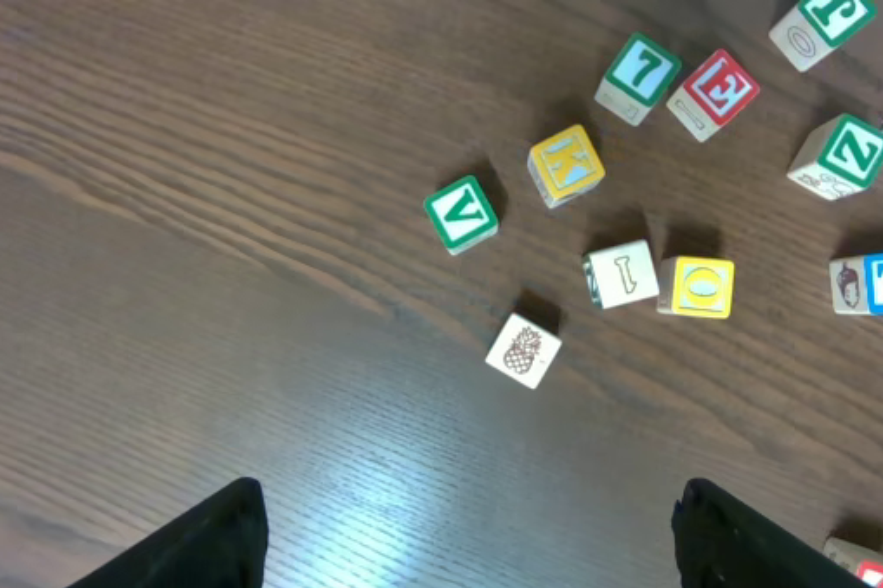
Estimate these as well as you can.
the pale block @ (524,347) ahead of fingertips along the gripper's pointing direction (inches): 7.2
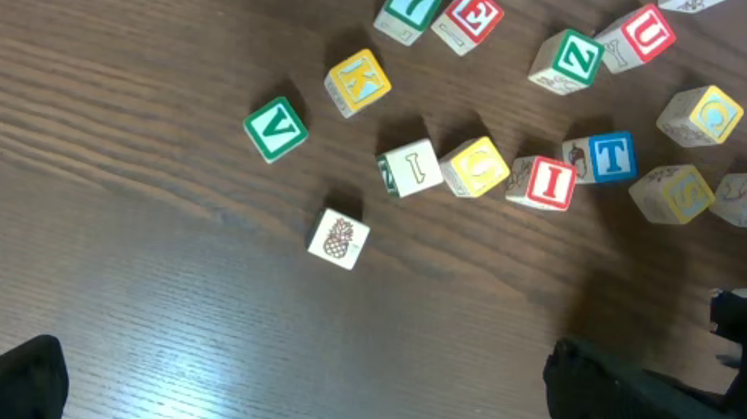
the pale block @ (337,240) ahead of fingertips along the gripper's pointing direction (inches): 7.6
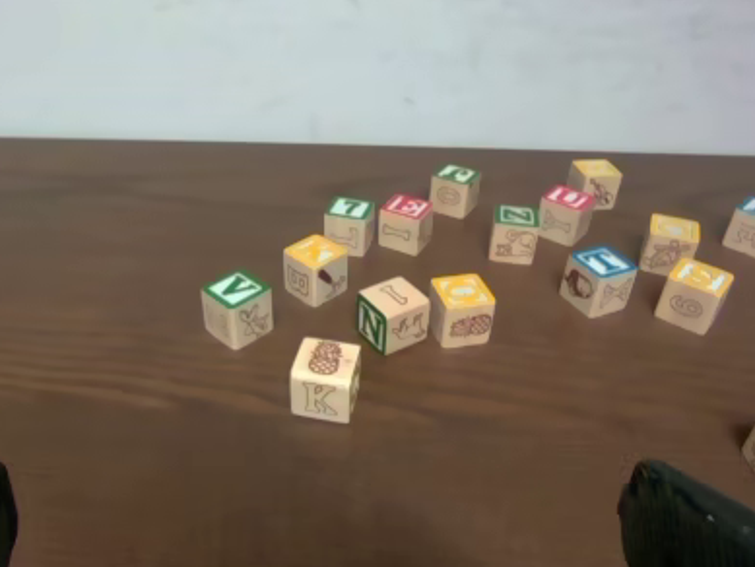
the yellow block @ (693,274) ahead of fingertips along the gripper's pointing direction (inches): 10.4
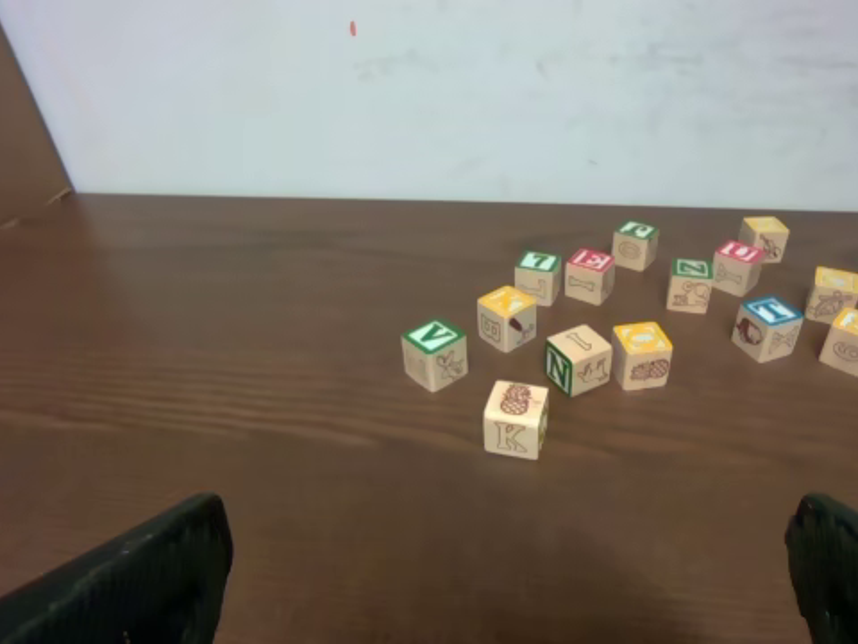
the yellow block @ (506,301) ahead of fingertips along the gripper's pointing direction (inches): 11.5
